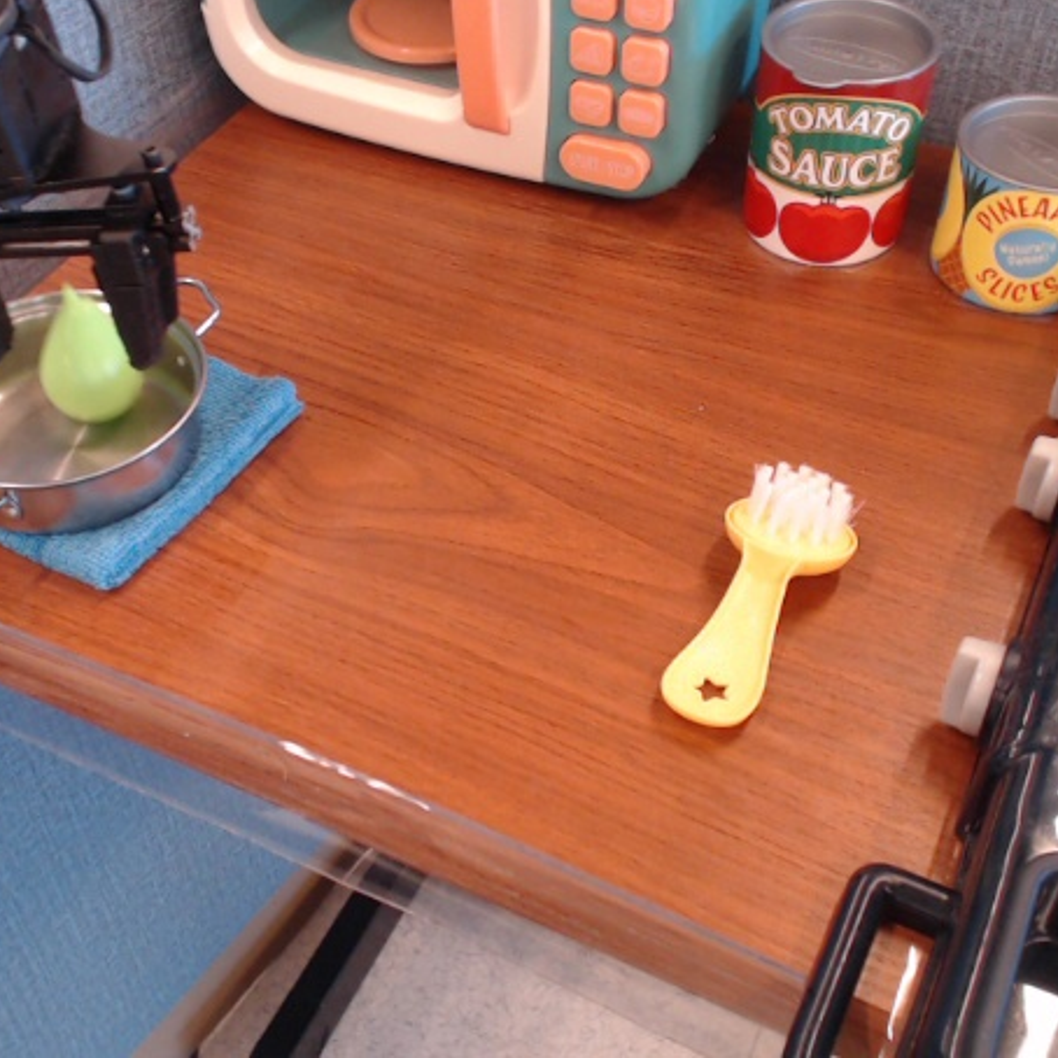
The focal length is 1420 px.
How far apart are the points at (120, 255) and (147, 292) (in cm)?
1.4
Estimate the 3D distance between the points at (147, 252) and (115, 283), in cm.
1.3
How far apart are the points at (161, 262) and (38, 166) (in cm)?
4.3
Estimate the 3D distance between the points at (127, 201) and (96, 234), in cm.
1.3
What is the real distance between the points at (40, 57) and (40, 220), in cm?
4.6
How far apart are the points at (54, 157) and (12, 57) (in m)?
0.031
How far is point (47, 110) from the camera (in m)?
0.402
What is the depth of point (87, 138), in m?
0.409
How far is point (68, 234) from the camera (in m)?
0.411
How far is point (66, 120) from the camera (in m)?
0.413
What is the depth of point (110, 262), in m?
0.405
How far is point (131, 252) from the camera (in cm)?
40.2
